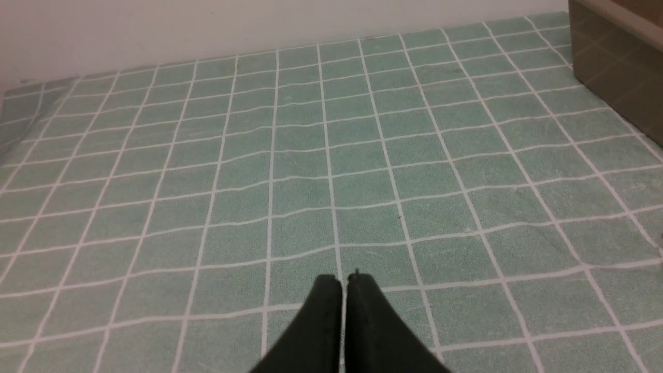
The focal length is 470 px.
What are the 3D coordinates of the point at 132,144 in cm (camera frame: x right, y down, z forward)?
(-18.3, -4.3, 42.6)

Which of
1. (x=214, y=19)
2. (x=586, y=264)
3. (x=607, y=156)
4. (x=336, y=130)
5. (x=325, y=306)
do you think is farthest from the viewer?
(x=214, y=19)

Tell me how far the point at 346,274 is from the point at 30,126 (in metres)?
0.377

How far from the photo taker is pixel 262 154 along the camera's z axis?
0.395 metres

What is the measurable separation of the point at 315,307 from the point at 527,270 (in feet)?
0.731

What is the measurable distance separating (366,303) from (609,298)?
0.224 m

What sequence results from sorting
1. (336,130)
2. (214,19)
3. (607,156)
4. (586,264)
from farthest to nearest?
(214,19)
(336,130)
(607,156)
(586,264)

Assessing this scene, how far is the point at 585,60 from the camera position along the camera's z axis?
0.404 meters

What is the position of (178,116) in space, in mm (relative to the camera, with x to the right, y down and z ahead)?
(-151, -74, 455)

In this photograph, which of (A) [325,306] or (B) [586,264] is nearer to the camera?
(A) [325,306]

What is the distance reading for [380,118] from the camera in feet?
1.373

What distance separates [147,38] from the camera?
0.528m

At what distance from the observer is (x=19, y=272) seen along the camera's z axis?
321 mm

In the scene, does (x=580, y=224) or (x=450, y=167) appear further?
(x=450, y=167)

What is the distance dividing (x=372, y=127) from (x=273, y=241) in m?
0.148

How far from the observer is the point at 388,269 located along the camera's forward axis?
0.959 ft

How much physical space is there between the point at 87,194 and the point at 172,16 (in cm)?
23.6

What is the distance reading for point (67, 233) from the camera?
0.346m

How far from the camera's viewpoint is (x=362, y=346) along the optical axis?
0.084 meters

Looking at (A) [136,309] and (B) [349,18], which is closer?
(A) [136,309]

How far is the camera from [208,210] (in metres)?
0.350

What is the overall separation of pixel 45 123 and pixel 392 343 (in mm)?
502

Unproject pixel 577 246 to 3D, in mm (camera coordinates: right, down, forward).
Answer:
(151, 34, 291)
